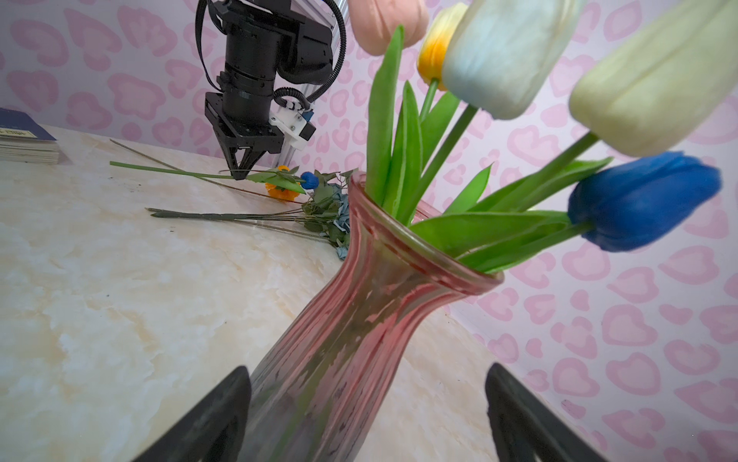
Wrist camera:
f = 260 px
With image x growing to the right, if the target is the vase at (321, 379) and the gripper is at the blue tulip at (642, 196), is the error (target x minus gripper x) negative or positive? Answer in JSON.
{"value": "negative"}

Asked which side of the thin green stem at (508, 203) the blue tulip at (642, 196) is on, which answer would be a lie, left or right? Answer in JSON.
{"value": "left"}

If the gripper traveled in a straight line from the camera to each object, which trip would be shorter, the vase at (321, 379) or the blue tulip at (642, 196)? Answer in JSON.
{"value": "the blue tulip"}

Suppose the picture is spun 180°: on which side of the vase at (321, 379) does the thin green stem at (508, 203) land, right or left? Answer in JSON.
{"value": "left"}

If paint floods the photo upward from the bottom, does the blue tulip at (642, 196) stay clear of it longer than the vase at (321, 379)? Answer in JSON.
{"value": "yes"}

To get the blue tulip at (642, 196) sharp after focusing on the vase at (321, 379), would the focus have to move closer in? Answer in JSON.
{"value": "yes"}

